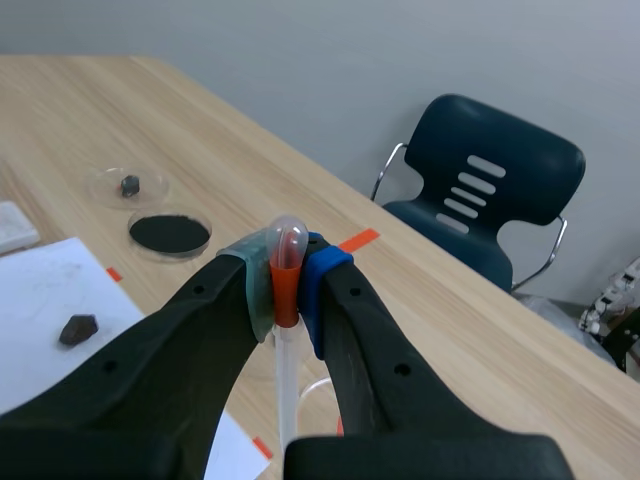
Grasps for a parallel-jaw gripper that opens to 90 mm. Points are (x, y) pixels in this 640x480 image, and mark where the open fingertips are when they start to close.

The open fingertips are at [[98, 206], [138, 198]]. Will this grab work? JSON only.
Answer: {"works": false, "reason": "misses"}

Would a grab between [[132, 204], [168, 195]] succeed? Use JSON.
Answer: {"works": false, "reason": "misses"}

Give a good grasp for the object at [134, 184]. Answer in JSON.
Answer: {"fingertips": [[111, 193], [147, 184]]}

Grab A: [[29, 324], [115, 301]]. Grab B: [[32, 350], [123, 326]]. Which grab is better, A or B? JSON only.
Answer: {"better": "B", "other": "misses"}

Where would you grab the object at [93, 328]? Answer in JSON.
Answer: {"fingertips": [[43, 343], [113, 327]]}

